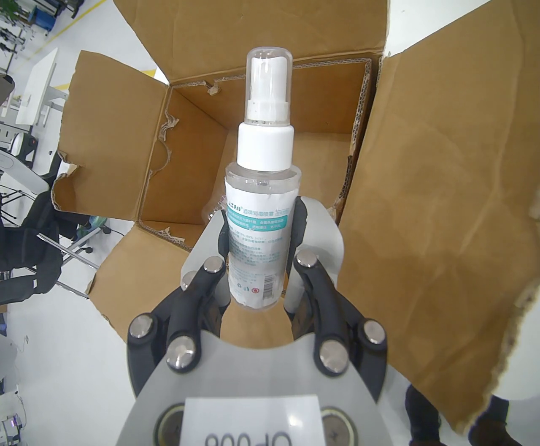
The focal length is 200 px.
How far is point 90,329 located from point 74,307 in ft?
1.31

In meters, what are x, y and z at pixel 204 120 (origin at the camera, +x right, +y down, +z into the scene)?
(-0.104, -0.184, 0.381)

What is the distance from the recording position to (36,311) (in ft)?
7.55

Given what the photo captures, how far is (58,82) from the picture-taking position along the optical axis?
2884mm

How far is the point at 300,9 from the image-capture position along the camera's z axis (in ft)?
0.53

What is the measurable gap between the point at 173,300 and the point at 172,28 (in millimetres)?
309

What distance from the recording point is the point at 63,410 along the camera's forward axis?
1.66m

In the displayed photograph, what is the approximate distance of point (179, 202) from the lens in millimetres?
380

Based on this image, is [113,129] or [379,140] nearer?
[379,140]

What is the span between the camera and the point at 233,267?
0.396 feet

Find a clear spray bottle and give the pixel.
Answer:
(261,211)

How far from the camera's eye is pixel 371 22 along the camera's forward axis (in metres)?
0.15

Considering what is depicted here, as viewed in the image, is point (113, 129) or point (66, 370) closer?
point (113, 129)

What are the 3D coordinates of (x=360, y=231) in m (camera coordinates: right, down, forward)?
(0.078, 0.011, 0.152)

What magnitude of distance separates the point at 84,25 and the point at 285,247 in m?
4.91

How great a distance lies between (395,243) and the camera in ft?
0.43

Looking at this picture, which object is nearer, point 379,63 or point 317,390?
point 317,390

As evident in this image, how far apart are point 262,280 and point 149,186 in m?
0.29
